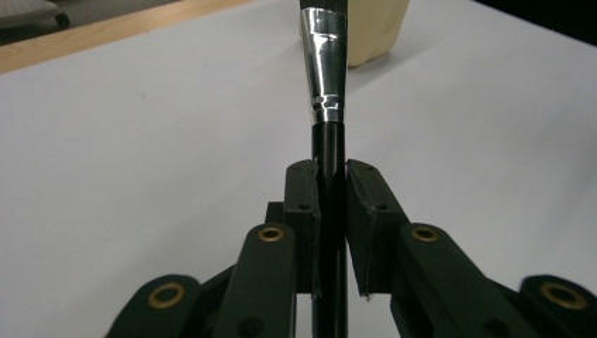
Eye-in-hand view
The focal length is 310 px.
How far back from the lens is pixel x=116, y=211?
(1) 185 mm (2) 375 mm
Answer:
1
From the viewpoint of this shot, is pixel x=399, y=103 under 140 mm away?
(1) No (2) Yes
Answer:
1
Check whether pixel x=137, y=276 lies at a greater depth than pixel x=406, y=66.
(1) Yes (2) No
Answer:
2
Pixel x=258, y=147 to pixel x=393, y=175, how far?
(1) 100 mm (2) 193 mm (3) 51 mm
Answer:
1
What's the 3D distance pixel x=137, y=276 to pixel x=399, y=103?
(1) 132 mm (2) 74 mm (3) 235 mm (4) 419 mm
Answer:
3
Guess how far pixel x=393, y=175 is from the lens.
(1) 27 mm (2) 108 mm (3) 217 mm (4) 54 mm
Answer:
3
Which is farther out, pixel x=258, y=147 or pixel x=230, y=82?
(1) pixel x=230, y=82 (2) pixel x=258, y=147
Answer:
1
